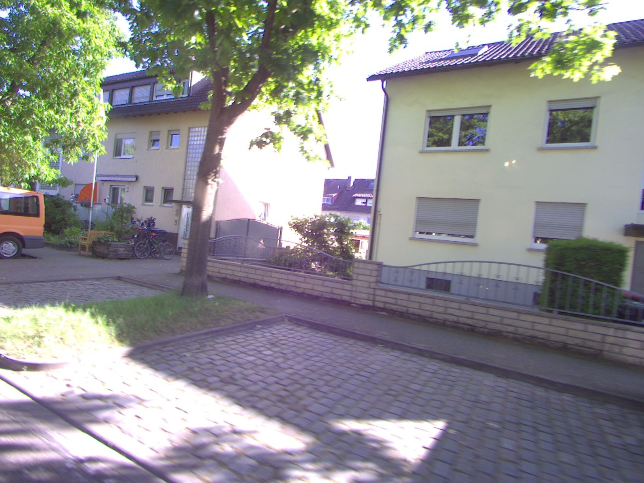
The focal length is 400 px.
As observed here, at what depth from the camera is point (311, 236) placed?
15.0 meters

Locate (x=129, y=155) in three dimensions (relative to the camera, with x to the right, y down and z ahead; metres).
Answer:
(-10.58, -4.51, 21.34)

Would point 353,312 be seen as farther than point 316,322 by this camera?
Yes

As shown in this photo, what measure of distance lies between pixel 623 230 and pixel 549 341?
569 cm

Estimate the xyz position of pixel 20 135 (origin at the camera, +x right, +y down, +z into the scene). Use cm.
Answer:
(-988, -333, 1255)

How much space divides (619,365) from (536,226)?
5834 mm

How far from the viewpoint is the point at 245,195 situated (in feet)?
64.0

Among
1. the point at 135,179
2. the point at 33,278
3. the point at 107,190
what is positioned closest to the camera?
the point at 33,278

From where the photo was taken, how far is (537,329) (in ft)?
23.9

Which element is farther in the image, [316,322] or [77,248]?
[77,248]

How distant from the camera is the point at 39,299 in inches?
265

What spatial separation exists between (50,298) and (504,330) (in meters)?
8.32

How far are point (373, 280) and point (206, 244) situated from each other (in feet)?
12.2

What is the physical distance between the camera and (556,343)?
7.14m

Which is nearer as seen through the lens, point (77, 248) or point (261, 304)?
point (261, 304)

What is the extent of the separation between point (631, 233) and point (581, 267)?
475 centimetres

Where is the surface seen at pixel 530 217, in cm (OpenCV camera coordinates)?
(600, -64, 1187)

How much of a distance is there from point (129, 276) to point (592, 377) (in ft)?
32.6

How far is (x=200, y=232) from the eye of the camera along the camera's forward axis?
694 centimetres

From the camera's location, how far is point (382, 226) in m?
14.0

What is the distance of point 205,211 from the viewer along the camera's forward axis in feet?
22.9

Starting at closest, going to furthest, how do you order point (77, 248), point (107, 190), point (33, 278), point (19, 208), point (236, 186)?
point (33, 278) < point (19, 208) < point (77, 248) < point (236, 186) < point (107, 190)

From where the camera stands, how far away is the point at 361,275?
8878 millimetres
